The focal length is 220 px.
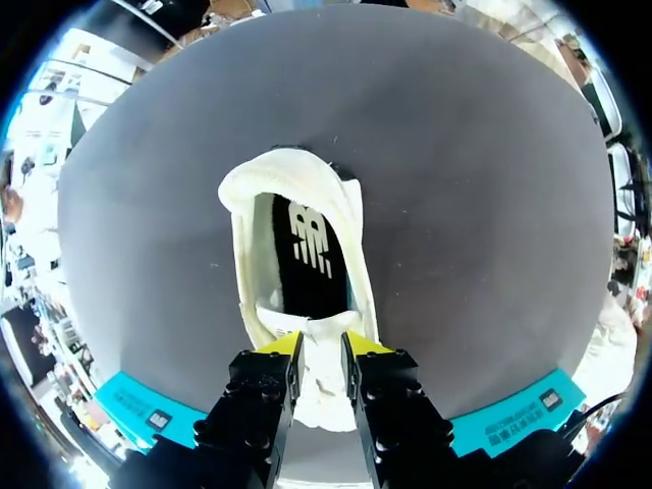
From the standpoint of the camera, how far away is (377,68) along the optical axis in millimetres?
164

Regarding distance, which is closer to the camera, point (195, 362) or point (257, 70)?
point (257, 70)

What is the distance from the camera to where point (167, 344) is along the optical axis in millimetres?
254

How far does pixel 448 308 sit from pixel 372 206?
139 millimetres

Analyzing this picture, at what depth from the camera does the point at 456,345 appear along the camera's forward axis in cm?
20.9

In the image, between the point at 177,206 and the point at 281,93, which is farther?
the point at 177,206

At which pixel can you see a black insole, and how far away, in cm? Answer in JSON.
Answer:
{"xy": [308, 242], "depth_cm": 16.3}

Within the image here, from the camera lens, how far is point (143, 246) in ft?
0.74

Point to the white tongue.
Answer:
(323, 370)

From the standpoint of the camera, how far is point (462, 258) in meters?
0.19

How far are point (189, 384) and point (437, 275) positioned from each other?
0.41 m

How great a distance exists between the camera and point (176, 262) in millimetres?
224

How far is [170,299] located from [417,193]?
1.067 feet

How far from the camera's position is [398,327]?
21.1 centimetres

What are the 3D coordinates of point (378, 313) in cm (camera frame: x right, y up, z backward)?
(5.6, -6.5, -21.0)

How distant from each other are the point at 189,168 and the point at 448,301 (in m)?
0.33

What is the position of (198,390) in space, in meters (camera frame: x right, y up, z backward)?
(-0.219, -0.245, -0.267)

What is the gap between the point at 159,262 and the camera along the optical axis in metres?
0.23

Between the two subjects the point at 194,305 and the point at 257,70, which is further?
the point at 194,305
